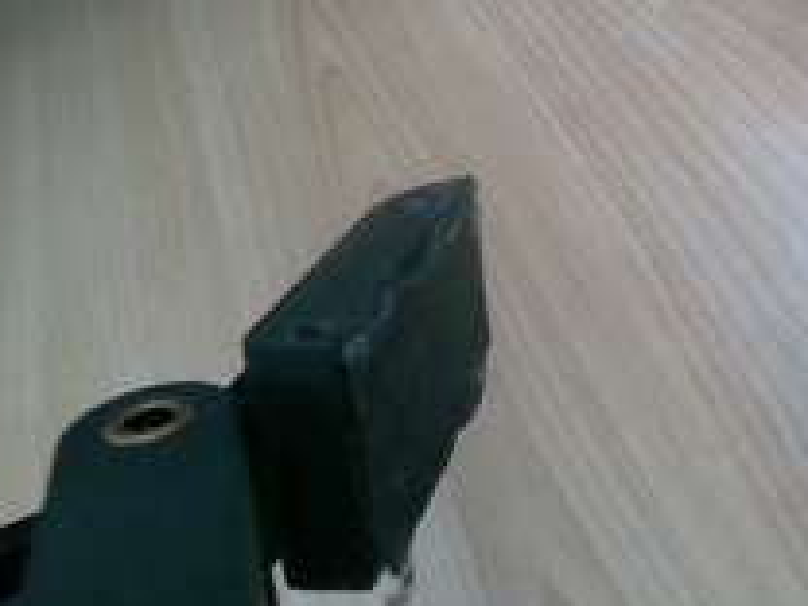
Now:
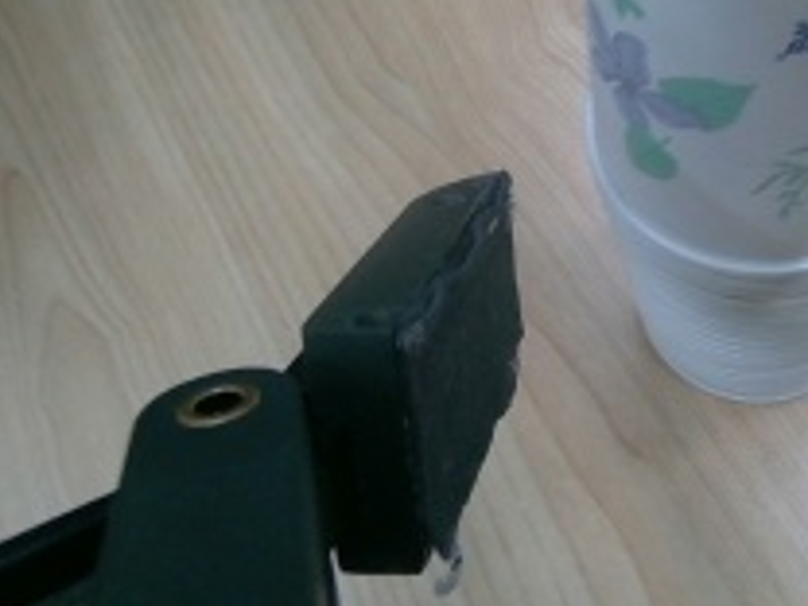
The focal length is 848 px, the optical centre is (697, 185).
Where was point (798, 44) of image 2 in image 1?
moved
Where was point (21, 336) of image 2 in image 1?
[343, 218]
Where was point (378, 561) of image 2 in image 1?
on the gripper
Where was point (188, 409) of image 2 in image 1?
on the gripper
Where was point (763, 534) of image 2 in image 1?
out of view
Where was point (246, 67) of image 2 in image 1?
out of view
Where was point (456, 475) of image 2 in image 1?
on the gripper
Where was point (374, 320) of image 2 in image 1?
on the gripper
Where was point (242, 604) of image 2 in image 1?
on the gripper
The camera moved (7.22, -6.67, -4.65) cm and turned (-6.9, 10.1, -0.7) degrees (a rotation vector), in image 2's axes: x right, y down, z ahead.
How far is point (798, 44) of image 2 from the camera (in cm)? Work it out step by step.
In image 1: it moved, so can't triangulate
Depth ≈ 10.8 cm
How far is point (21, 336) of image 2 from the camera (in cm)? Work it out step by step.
In image 1: (343, 218)
Lens distortion: too large to triangulate
Depth ≈ 26.2 cm
